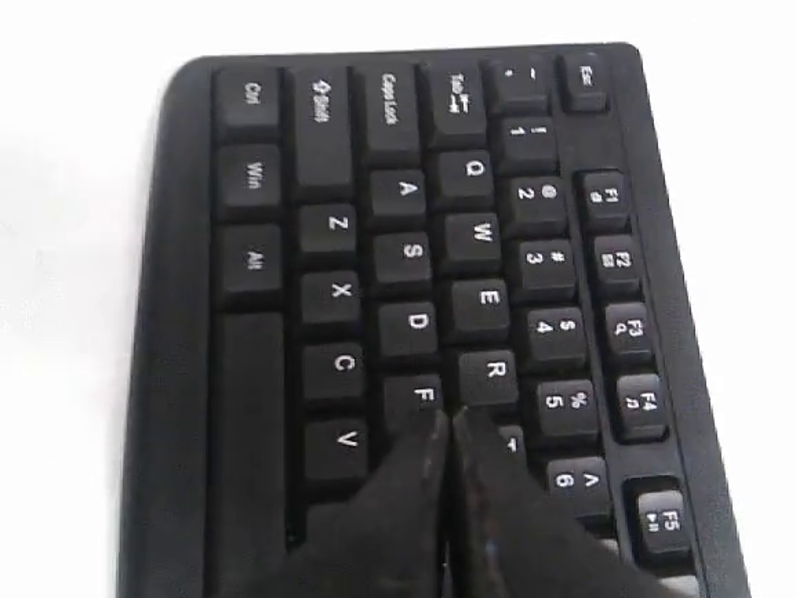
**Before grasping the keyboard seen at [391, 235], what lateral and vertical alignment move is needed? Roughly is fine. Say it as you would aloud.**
Left by one centimetre, up by three centimetres

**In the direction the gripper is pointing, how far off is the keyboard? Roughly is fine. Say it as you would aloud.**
Seven centimetres

